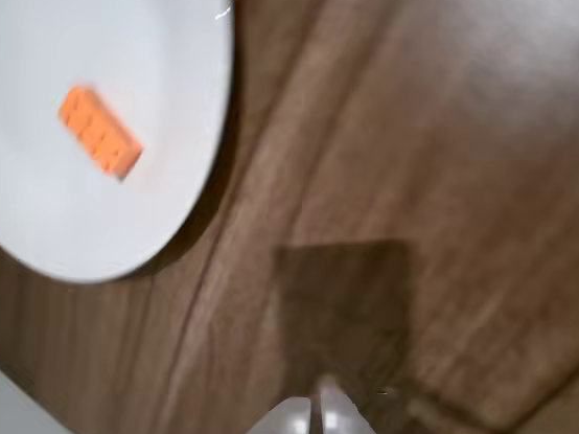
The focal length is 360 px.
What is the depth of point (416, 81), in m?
0.125
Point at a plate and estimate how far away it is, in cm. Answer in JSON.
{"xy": [166, 190], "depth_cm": 15.7}
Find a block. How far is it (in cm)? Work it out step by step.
Position in the image: (100, 133)
Opposite edges: (81, 146), (117, 116)
Size in pixels = √((117 - 81)² + (146 - 116)²) = 47 px
True size ≈ 2.2 cm
Depth = focal length × true size / size in pixels = 360 × 2.2 / 47 = 16.9 cm
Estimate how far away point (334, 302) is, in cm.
15.6
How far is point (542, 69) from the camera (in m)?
0.110
